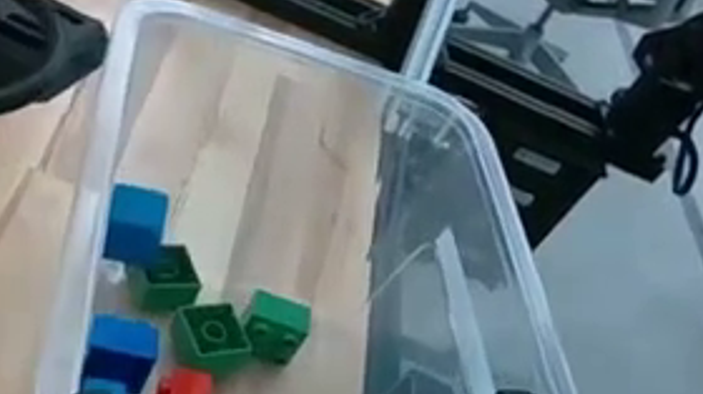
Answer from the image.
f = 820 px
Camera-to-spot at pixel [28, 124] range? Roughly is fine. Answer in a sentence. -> The depth is 50 cm.
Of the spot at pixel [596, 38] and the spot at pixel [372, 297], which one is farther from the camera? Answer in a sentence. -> The more distant is the spot at pixel [596, 38].
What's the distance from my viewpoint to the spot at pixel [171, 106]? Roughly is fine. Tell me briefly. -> Depth: 58 cm.
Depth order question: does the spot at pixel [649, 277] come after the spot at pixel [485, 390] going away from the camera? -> yes
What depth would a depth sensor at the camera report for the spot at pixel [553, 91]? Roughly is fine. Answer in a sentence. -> I'd say 84 cm.
